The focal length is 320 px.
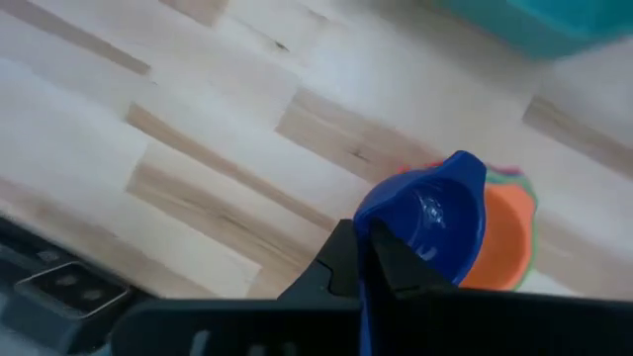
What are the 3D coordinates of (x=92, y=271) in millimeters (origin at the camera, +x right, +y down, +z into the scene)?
(-155, 62, 213)

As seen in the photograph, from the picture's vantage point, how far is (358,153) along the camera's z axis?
0.755 ft

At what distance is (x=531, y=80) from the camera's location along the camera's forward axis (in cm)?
23.2

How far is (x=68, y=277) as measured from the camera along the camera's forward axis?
0.648 ft

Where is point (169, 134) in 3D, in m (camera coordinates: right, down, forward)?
(-0.111, -0.032, 0.231)

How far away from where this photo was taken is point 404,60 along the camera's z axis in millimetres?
232

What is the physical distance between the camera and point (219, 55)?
23.2cm

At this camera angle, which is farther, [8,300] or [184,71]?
[184,71]

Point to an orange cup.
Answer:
(504,242)

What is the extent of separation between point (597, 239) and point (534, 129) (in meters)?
0.09

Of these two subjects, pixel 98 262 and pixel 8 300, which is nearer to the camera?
pixel 8 300

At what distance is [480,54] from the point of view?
0.23 m

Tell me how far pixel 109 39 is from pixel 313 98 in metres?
0.16

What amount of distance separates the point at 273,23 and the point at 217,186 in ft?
0.42

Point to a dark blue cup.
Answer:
(429,222)

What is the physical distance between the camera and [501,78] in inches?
9.12

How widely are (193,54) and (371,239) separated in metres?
0.21

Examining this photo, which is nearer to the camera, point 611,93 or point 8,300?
point 8,300

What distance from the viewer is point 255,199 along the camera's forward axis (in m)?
0.23
